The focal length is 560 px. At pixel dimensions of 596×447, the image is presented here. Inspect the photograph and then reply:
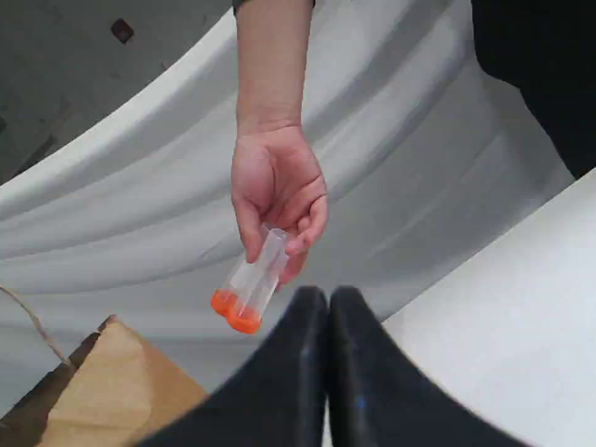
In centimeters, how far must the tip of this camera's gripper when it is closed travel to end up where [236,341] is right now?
113.6

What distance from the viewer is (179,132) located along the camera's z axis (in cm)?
108.9

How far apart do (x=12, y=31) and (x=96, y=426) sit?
179.48 inches

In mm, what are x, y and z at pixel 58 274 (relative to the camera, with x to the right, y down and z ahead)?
(-478, 101, 1175)

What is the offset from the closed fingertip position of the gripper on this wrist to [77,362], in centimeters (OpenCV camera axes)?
(-14.3, 6.4, 24.7)

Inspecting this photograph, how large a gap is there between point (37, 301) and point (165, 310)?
0.25 m

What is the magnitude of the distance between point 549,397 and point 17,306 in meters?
1.08

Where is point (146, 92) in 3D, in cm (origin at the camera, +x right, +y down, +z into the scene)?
(-27.8, -24.1, 104.9)

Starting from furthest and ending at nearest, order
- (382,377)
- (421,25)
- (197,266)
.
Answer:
(197,266)
(421,25)
(382,377)

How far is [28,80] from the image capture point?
13.951 feet

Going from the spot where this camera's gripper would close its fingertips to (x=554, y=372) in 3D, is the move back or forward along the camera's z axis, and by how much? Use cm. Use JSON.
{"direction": "forward", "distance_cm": 30.4}

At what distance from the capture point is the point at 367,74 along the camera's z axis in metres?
1.00

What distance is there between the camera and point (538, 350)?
1.500 ft

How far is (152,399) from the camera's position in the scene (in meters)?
0.35

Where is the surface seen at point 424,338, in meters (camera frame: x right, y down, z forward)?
(0.136, 0.123, 0.610)

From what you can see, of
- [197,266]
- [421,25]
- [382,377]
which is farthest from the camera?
[197,266]

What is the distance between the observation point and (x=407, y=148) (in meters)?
1.07

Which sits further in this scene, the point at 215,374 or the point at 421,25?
the point at 215,374

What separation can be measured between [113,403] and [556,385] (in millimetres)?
304

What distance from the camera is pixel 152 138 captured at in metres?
1.08

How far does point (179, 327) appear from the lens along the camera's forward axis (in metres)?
1.22

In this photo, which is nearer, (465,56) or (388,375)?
(388,375)

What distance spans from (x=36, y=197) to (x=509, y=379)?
0.96 metres

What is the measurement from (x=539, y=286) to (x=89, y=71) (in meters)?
4.23

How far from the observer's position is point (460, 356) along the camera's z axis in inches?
21.05

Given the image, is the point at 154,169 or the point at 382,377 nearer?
the point at 382,377

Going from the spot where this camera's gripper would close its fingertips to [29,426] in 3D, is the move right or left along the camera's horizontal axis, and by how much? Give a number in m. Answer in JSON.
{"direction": "left", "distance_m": 0.206}
